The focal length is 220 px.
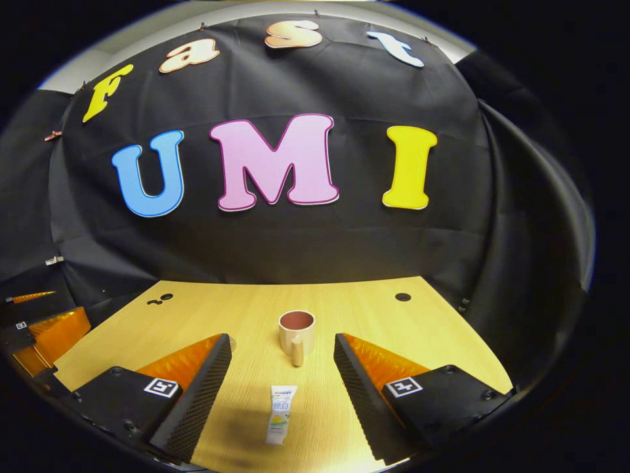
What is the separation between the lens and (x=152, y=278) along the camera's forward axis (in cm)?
72.3

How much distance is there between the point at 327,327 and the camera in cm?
49.8

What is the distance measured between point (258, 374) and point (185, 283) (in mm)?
623

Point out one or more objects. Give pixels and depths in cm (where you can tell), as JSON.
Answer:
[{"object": "cup", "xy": [296, 332], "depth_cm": 36.7}, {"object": "toothpaste", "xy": [279, 414]}]

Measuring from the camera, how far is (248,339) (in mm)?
446

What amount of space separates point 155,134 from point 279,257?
2.080 feet

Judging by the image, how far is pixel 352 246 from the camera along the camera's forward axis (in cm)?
68.4

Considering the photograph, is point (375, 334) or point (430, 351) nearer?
point (430, 351)

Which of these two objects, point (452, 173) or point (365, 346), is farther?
point (452, 173)

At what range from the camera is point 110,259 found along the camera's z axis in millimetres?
586

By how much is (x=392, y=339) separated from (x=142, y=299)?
878 millimetres

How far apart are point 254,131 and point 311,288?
60.5 cm

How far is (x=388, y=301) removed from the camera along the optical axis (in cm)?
60.1

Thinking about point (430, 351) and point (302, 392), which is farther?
point (430, 351)

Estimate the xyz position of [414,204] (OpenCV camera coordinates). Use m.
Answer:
(0.332, -0.119, 0.637)

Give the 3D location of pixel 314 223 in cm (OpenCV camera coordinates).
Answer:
(0.0, -4.6, 64.1)

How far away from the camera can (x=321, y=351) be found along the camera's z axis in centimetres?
41.0

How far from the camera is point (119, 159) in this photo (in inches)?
17.01
